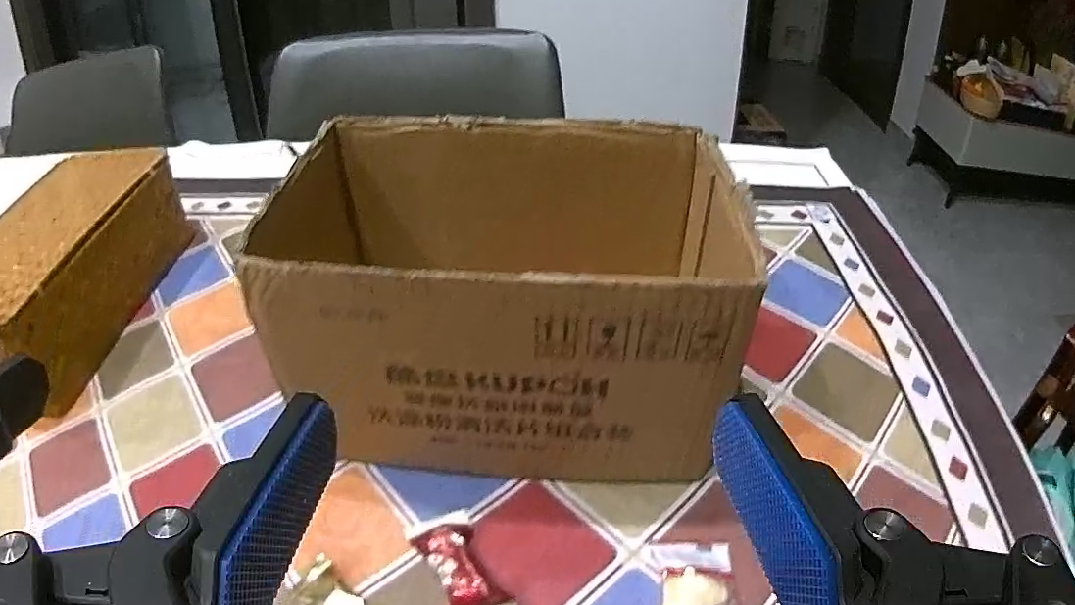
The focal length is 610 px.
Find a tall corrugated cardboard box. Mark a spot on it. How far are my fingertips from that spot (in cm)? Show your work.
Where the fingertips would meet: at (530, 399), depth ≈ 12.9 cm
Tall corrugated cardboard box: at (535, 299), depth ≈ 23.8 cm
Ahead = object depth - fingertip depth = 23.8 - 12.9 = 10.9 cm
Right of the fingertips ≈ 0.3 cm
Down from the fingertips ≈ -1.0 cm
Distance = sqrt(ahead^2 + right^2 + down^2) = sqrt(10.9^2 + 0.3^2 + (-1.0)^2) = 10.9 cm
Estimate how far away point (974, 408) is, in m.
0.332
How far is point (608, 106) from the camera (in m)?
1.464
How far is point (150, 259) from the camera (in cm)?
46.0
